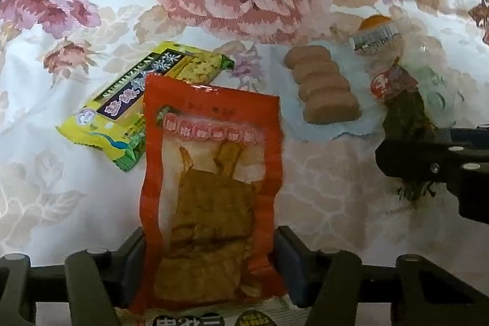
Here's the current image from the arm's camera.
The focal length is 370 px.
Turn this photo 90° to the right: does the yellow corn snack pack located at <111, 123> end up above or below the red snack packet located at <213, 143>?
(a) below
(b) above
(b) above
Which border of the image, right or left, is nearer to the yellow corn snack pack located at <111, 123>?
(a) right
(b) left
(b) left
